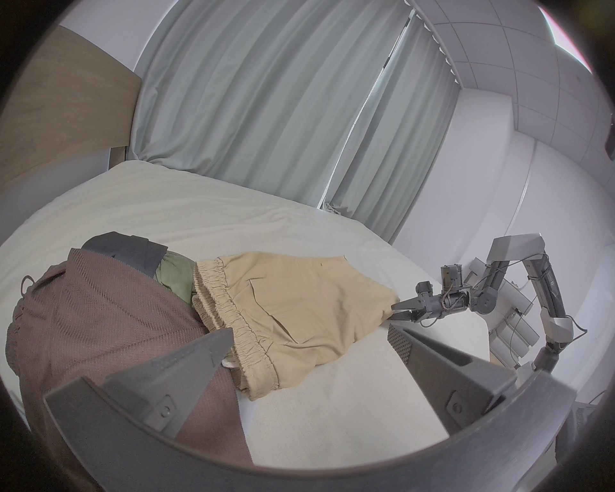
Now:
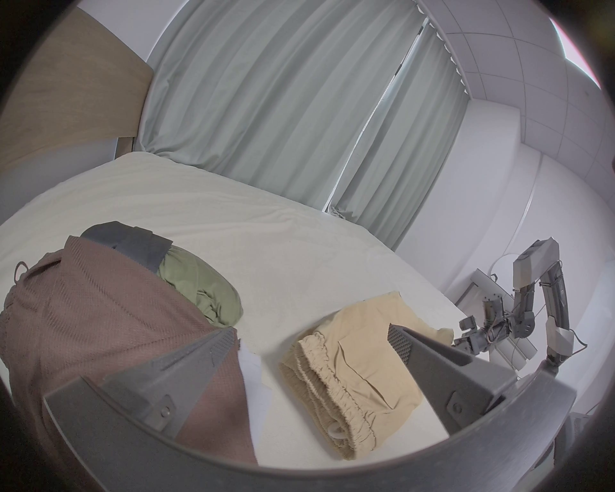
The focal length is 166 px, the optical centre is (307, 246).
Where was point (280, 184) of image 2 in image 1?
[273, 183]
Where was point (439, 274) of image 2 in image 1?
[438, 265]
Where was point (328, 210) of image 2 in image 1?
[322, 207]
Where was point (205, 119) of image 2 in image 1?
[195, 124]
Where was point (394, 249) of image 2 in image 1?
[391, 242]
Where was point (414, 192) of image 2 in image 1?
[408, 184]
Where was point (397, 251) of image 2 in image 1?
[394, 244]
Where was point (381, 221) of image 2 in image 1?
[377, 215]
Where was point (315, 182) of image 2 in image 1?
[308, 179]
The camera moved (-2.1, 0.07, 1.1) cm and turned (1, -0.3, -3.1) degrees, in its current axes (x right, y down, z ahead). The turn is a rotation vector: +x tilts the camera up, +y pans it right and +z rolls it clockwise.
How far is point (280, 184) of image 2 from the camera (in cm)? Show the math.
Same point in image 1: (273, 183)
Lens distortion: small
With the camera's turn undone = (273, 183) rotated by (-1, 0.3, 3.1) degrees = (277, 185)
Parallax in x = 277 - 280 = -3 px, too small to triangulate
Depth by eye: about 114.7 cm
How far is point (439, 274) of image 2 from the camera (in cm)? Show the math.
Same point in image 1: (438, 265)
Lens distortion: too large to triangulate
Depth by eye: about 173.0 cm
